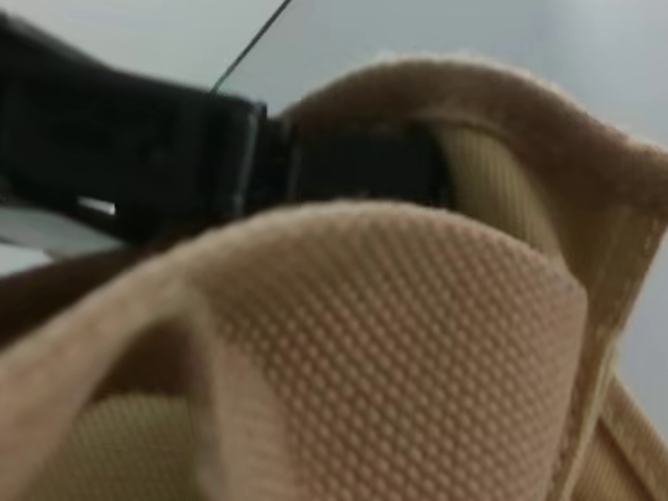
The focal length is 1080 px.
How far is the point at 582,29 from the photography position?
0.715 meters

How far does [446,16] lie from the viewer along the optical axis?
781 millimetres

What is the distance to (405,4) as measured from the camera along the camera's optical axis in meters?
0.809

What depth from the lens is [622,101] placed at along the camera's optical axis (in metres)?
0.662

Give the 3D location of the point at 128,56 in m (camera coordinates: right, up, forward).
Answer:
(-0.155, 0.146, 0.813)

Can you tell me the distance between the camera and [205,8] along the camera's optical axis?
84.8 cm

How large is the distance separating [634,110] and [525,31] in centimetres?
11.6

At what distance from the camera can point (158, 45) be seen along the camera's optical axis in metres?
0.832

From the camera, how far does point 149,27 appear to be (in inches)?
32.39

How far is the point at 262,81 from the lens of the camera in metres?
0.825

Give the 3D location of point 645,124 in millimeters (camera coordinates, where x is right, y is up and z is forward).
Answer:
(183, 74, 645)

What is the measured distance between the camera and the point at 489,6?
76.8cm

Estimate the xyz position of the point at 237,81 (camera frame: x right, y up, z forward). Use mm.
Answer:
(-75, 131, 836)
